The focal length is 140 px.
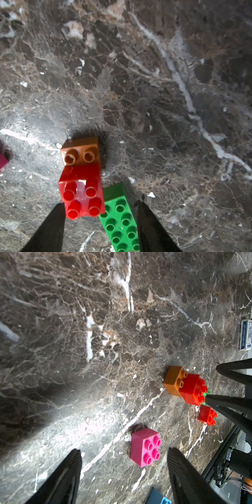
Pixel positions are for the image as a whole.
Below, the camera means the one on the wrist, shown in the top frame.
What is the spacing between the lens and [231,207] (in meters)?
0.180

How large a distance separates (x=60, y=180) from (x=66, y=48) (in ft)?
0.322

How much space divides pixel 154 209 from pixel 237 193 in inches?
3.48

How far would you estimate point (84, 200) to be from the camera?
10.2 cm

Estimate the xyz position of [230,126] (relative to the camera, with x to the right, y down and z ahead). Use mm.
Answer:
(94, 0, 153)

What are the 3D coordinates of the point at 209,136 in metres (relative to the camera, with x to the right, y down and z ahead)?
(0.076, 0.009, 0.152)

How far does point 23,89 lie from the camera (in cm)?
11.0

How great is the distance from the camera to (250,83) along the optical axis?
0.145 m

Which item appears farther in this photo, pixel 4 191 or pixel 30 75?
pixel 4 191

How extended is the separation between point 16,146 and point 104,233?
0.447 feet

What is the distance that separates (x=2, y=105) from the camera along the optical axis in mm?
109

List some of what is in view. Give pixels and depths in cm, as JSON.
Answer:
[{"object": "orange-red brick", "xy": [81, 190], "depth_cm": 10.1}, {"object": "green brick", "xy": [119, 220], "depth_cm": 13.6}, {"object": "brown-orange brick", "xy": [80, 150], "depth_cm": 11.2}]

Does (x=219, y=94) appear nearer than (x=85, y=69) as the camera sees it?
No

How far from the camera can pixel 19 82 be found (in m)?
0.108

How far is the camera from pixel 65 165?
0.370 feet

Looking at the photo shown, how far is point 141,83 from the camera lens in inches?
5.04

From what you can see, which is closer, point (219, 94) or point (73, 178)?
point (73, 178)

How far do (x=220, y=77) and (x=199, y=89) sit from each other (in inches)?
0.73
